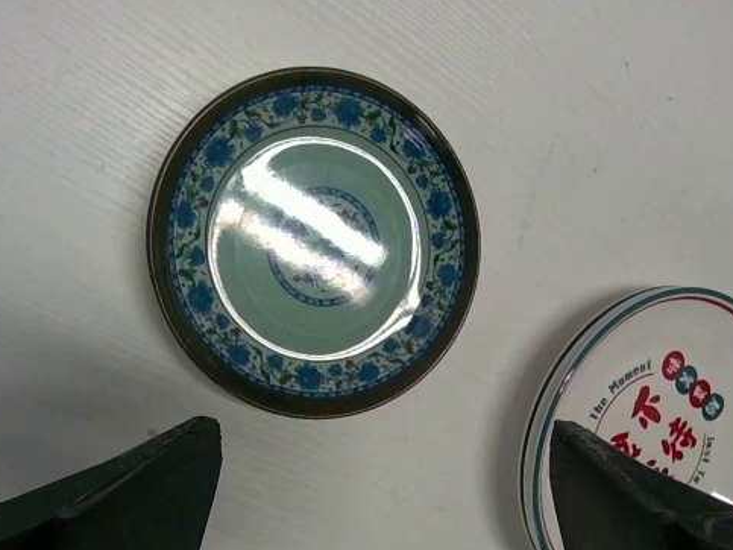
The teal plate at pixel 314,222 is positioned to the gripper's left.
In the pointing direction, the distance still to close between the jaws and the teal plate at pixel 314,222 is 13.9 cm.
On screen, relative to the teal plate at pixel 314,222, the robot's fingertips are lower.
